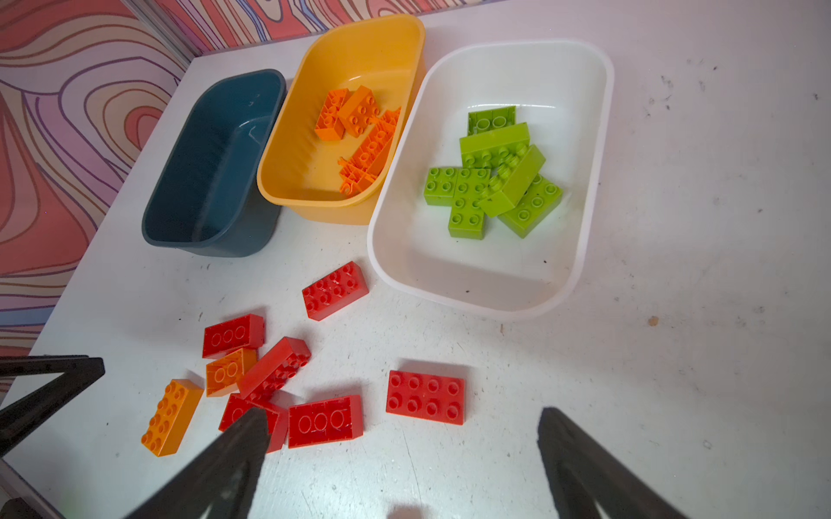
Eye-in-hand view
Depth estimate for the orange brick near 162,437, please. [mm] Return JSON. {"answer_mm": 303}
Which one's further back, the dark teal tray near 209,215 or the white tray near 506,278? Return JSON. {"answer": "dark teal tray"}
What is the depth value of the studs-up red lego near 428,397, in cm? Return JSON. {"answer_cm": 23.7}
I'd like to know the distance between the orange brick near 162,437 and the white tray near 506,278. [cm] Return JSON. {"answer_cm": 38.0}
